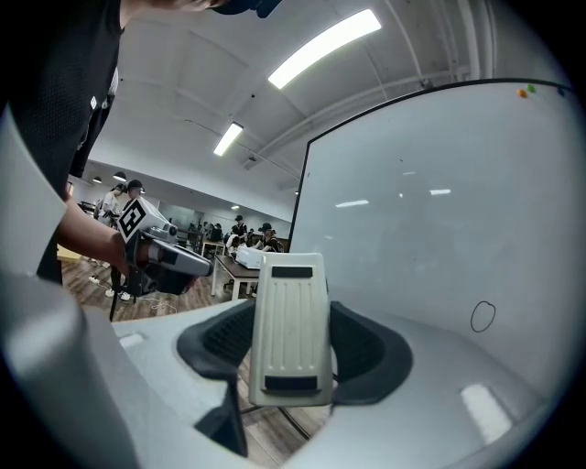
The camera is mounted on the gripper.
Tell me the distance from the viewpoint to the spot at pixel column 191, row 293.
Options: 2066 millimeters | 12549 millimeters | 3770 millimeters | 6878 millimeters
2066 millimeters

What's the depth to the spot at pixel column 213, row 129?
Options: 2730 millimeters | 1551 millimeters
2730 millimeters

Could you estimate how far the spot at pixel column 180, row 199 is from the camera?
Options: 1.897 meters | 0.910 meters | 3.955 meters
3.955 meters

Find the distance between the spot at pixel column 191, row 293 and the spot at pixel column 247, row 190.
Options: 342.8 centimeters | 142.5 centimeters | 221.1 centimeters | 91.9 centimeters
342.8 centimeters

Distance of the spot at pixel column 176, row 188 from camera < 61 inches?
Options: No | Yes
No

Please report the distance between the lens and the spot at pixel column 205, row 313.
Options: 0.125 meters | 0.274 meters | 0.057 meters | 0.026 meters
0.057 meters

